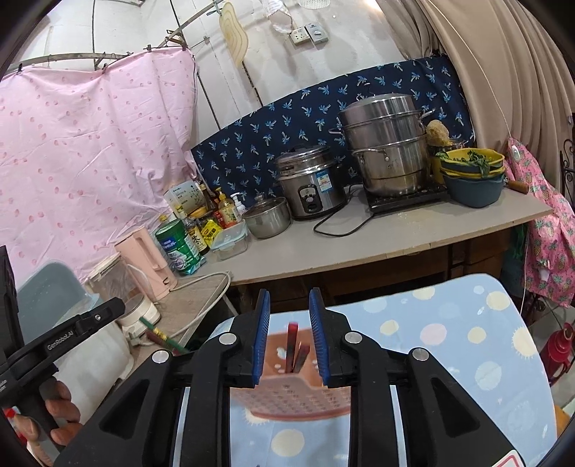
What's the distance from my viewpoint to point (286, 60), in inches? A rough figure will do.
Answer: 35 in
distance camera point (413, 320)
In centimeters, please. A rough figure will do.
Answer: 34 cm
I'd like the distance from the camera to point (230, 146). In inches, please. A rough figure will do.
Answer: 42 in
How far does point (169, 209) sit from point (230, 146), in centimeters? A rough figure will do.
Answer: 46 cm
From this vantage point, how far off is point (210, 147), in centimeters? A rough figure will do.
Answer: 110 cm
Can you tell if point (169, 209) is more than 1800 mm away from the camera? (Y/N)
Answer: N
